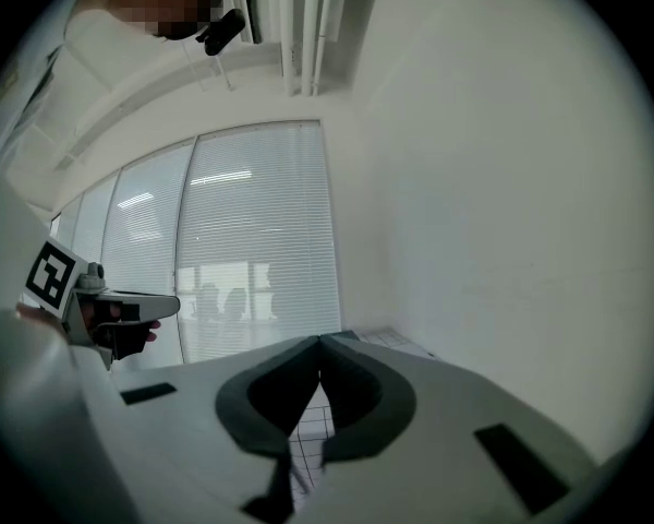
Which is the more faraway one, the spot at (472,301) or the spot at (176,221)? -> The spot at (176,221).
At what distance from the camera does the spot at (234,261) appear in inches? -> 35 in.
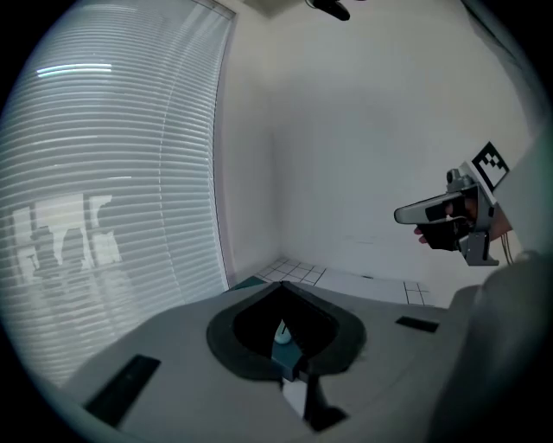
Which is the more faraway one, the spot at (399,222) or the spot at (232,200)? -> The spot at (232,200).
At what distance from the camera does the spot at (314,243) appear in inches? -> 20 in.
